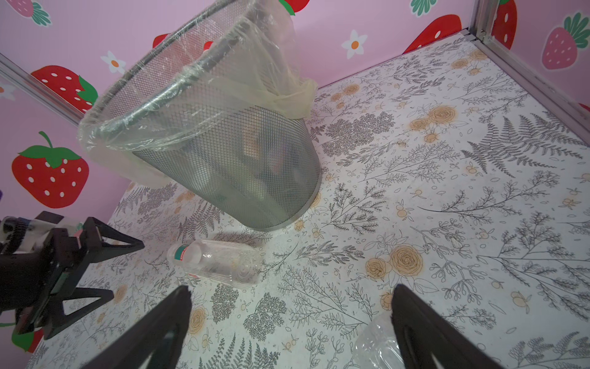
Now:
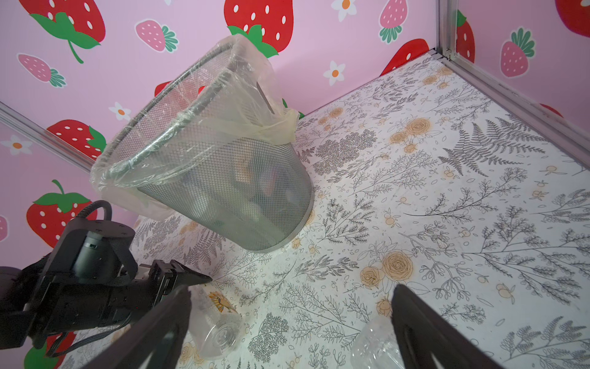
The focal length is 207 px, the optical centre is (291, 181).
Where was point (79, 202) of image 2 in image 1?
[69, 158]
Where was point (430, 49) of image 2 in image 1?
[463, 28]
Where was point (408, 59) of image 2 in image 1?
[437, 38]
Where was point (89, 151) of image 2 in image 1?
[79, 104]
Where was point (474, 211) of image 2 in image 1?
[496, 213]
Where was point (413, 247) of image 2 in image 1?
[425, 243]
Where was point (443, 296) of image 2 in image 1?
[453, 297]
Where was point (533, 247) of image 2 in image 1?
[556, 258]
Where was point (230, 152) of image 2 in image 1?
[241, 121]
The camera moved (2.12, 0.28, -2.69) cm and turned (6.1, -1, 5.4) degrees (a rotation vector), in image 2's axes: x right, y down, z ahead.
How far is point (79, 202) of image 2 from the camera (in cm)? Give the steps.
Same point in image 1: (69, 158)
Lens distortion: small
With the camera's turn undone = (69, 158) rotated by (-6.1, 1, -5.4) degrees = (77, 201)
Parallax in x = 77 - 79 = -2 px, too small to triangulate
Depth ≈ 73.7 cm
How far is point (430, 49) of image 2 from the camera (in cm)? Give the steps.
Same point in image 1: (463, 28)
Lens distortion: small, but non-square pixels can throw off triangulation
Depth ≈ 56.6 cm
